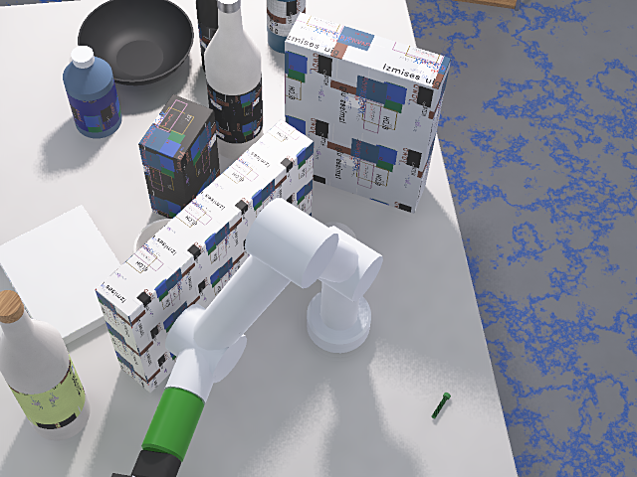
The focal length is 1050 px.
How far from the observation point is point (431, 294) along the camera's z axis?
1439 mm

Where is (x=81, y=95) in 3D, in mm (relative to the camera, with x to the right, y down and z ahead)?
(-332, -200, 1473)

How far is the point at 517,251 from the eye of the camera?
7.794ft

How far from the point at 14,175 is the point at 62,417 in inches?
16.59

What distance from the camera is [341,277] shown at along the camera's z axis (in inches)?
47.45

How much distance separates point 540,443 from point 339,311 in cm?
98.1

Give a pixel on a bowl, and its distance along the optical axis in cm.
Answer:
[138, 39], 165.5 cm

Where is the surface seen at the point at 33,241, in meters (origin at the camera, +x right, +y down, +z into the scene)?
(-0.390, 0.005, 1.441)

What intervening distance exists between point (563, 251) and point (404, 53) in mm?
1204

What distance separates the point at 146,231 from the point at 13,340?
0.314 metres

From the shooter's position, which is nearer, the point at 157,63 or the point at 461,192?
the point at 157,63

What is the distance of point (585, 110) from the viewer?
8.492 ft

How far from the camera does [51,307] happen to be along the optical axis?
1.390 m

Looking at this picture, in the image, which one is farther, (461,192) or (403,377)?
(461,192)

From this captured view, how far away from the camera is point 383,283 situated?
56.91 inches

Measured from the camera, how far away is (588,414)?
85.75 inches

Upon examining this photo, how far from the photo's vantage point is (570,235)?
2402mm

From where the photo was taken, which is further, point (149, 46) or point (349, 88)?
point (149, 46)
